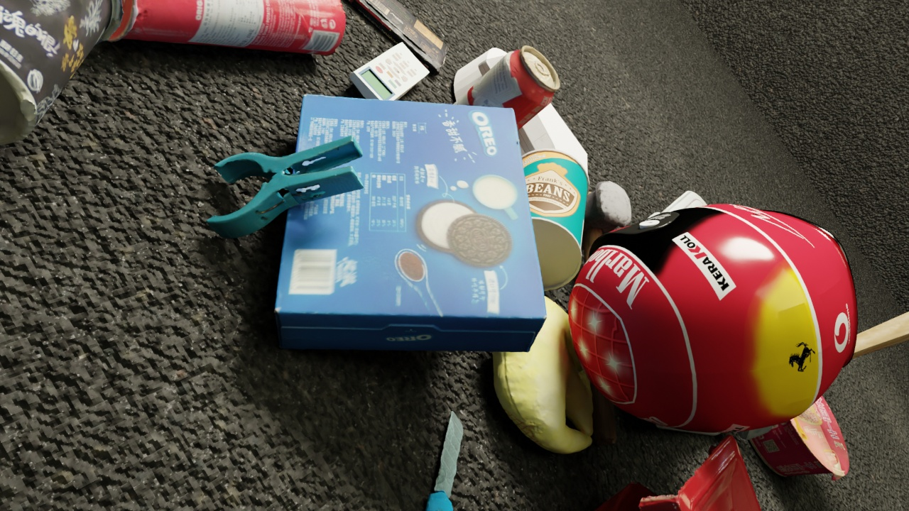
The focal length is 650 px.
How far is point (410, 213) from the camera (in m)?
0.518
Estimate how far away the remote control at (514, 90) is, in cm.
82.7
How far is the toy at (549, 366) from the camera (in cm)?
64.2
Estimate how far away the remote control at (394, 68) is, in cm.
75.3
